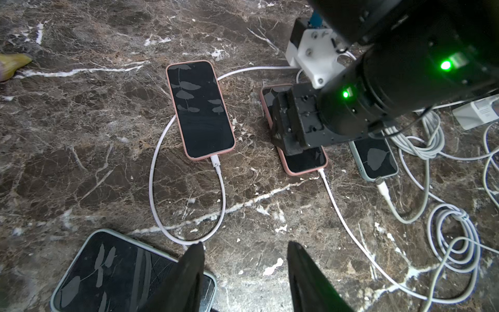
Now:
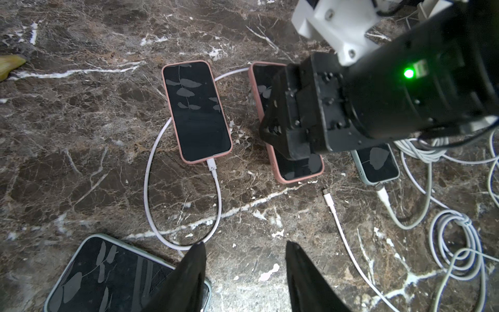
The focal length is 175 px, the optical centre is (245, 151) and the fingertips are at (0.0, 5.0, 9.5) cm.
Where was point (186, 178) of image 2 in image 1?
[190, 174]
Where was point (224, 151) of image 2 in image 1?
[227, 148]
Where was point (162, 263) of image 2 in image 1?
[168, 258]
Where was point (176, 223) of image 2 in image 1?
[181, 219]
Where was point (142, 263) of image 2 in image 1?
[149, 257]
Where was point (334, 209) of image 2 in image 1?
[335, 205]
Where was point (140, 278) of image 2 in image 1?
[147, 272]
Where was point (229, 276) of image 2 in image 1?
[234, 271]
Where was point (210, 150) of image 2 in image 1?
[213, 148]
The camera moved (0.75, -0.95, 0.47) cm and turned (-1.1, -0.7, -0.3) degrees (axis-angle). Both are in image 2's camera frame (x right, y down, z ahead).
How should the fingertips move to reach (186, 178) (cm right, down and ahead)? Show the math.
Same point in image 1: (190, 174)
Lens distortion: small
Without the rotation = (190, 174) rotated by (1.1, 0.7, 0.3) degrees = (192, 170)
Parallax in y = 170 - 178 = -8 px, too small to triangulate
Estimated depth ≈ 23.8 cm
Right of the camera ≈ -7.9 cm
Down from the camera ≈ 3.4 cm
From the fingertips = (right, down, depth) - fingertips = (-7.9, 3.4, 23.8) - (0.0, 5.0, 9.5) = (-7.9, -1.6, 14.3) cm
If I closed now, would that point be between the fingertips? no
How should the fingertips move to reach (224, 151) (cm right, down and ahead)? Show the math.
Same point in image 1: (227, 148)
Lens distortion: small
Without the rotation = (227, 148) rotated by (1.1, 0.7, 0.3) degrees = (229, 145)
Parallax in y = 145 - 151 = -6 px, too small to triangulate
Estimated depth ≈ 25.2 cm
Right of the camera = (x - centre x) × depth / focal length = (224 - 245) × 25.2 / 175 = -3.0 cm
Down from the camera = (y - centre y) × depth / focal length = (151 - 151) × 25.2 / 175 = 0.0 cm
From the fingertips = (right, down, depth) - fingertips = (-3.0, 0.0, 25.2) - (0.0, 5.0, 9.5) = (-3.0, -5.0, 15.7) cm
If I closed now, would that point be between the fingertips? no
